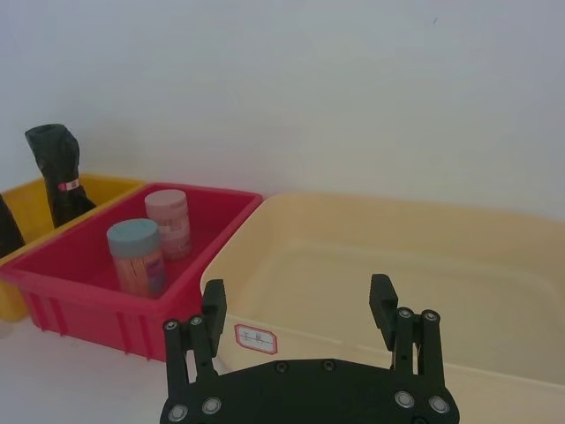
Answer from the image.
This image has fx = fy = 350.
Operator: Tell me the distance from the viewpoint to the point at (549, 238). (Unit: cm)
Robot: The depth is 38.0 centimeters.
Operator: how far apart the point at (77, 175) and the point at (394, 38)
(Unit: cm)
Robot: About 42.1 centimeters apart.
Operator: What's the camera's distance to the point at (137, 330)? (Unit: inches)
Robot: Its depth is about 11.5 inches.
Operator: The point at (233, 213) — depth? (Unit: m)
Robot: About 0.481 meters.
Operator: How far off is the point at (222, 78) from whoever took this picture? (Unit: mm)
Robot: 434 millimeters or so.
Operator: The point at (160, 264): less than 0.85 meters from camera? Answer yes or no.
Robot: yes
